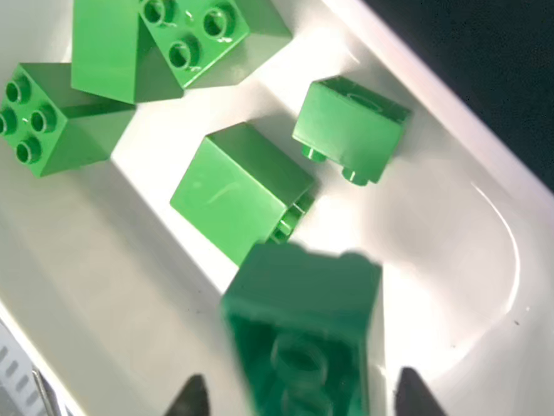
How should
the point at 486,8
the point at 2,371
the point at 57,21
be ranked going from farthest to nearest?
the point at 2,371 → the point at 57,21 → the point at 486,8

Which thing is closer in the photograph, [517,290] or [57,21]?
[517,290]

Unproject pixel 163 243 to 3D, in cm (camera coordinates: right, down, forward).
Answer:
(-5.3, 1.4, 20.6)

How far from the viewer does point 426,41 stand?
0.14 metres

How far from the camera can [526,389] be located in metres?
0.13

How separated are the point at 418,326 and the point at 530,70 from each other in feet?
0.32

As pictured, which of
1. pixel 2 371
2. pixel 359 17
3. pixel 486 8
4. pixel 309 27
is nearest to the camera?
pixel 359 17

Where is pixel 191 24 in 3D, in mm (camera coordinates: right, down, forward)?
(-27, -56, 132)

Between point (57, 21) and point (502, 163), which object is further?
point (57, 21)

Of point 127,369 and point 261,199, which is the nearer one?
point 261,199

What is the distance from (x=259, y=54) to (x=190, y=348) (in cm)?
12.3

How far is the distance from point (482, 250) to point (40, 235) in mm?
176

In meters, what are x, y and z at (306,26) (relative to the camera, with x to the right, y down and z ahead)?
(0.012, -0.065, 0.153)

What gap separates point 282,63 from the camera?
0.529 ft

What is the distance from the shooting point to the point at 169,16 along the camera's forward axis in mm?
133

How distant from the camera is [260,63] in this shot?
159 mm

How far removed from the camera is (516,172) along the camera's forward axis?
0.09m

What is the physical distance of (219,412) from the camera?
187 millimetres

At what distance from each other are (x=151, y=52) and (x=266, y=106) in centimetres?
4.8

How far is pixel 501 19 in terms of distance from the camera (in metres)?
0.13

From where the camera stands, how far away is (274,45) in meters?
0.15

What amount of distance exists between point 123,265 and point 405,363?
127 mm

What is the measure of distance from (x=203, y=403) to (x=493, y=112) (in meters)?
0.12
